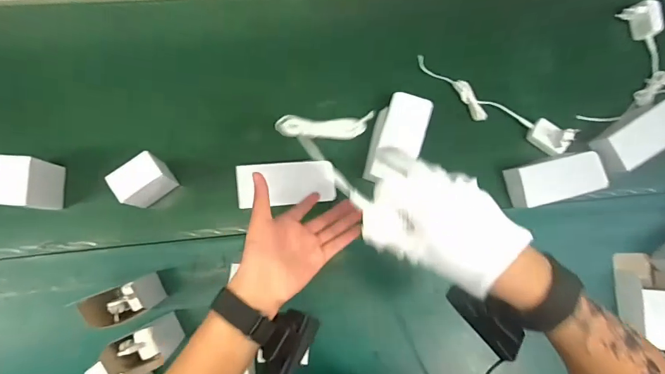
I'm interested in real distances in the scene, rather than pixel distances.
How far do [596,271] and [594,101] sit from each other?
0.30 metres

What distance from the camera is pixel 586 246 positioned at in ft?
2.26

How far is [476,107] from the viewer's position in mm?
678

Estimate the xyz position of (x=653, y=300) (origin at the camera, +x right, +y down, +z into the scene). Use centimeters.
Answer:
(52.2, 18.5, 67.0)

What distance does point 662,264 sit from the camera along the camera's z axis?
0.67 meters

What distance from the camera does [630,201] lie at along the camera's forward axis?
662 mm

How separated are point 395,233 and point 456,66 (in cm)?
49.8

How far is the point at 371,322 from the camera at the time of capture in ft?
2.26

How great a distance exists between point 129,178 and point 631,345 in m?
0.56

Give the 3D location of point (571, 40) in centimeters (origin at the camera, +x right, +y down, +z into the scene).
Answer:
(41.9, -25.6, 71.9)

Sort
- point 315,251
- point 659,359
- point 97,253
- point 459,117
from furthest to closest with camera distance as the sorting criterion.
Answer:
1. point 459,117
2. point 97,253
3. point 315,251
4. point 659,359

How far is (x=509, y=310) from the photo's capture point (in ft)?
1.01

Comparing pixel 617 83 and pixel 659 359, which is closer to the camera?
pixel 659 359

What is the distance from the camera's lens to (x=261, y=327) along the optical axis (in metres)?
0.36

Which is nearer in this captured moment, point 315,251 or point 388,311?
point 315,251

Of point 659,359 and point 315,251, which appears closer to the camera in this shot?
point 659,359

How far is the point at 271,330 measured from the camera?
0.36 meters

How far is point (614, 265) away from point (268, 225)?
1.946 feet

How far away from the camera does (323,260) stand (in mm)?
412

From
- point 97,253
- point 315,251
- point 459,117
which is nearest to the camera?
point 315,251

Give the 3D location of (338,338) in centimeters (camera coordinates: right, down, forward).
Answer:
(0.9, 26.8, 70.5)

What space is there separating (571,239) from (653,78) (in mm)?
320

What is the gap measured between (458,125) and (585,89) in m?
0.26
